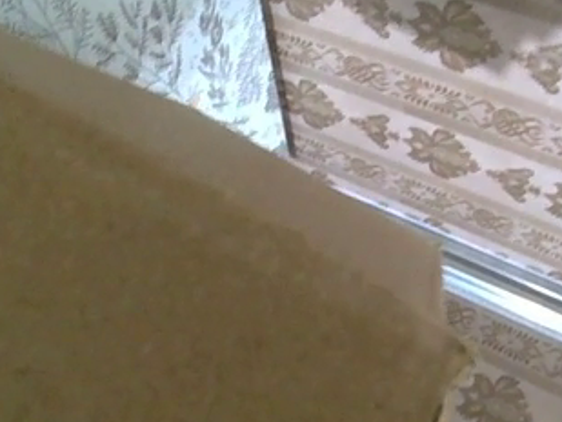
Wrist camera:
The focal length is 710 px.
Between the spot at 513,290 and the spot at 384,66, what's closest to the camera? spot at 384,66
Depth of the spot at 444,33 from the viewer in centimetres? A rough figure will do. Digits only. 52
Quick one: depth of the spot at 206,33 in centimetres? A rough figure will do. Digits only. 53
